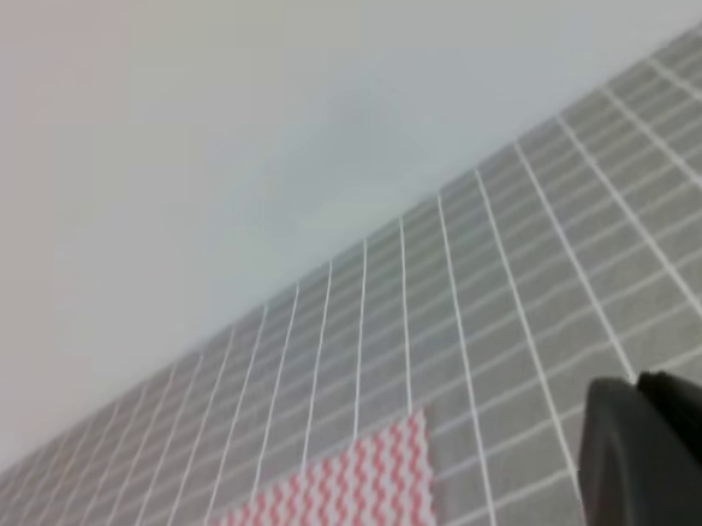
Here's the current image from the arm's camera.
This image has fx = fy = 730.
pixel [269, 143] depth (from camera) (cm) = 73.5
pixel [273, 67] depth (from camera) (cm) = 69.6
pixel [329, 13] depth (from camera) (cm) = 67.2
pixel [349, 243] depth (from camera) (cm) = 78.9
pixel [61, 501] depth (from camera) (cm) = 74.6
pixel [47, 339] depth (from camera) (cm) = 85.2
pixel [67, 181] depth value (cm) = 75.5
